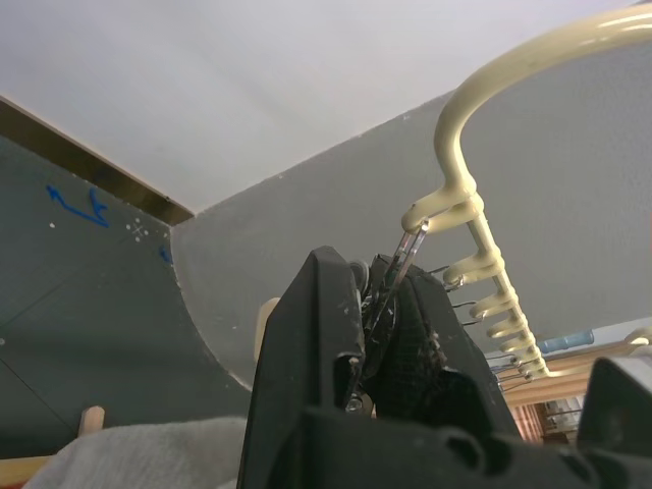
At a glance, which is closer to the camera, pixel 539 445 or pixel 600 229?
pixel 539 445

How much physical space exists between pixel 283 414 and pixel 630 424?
68 millimetres

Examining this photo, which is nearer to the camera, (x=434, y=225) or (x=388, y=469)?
(x=388, y=469)

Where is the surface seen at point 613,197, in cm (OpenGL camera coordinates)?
(44.8, 7.9, -63.1)

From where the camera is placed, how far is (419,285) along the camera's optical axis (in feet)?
0.27

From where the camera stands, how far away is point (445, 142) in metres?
0.08

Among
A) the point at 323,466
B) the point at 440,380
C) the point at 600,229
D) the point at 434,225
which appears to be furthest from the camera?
the point at 600,229

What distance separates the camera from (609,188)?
0.63 m

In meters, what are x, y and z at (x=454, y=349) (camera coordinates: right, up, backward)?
(0.021, -0.017, -0.068)

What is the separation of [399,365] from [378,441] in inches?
1.11

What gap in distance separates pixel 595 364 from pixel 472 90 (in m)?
0.06

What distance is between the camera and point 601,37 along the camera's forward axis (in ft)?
0.22

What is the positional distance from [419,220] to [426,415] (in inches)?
1.71

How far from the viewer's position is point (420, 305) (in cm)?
7.6

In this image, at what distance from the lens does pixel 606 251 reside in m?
0.66

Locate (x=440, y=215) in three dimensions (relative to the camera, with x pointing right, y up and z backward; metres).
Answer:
(0.026, 0.007, -0.094)

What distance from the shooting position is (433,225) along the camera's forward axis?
0.09 m

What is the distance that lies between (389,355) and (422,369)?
11 millimetres

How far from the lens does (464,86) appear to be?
0.263ft

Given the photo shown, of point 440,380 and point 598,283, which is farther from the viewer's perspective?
point 598,283

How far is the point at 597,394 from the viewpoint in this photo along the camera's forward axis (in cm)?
8.6

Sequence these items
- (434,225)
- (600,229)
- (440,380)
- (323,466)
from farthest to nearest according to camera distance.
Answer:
(600,229) > (434,225) > (440,380) > (323,466)
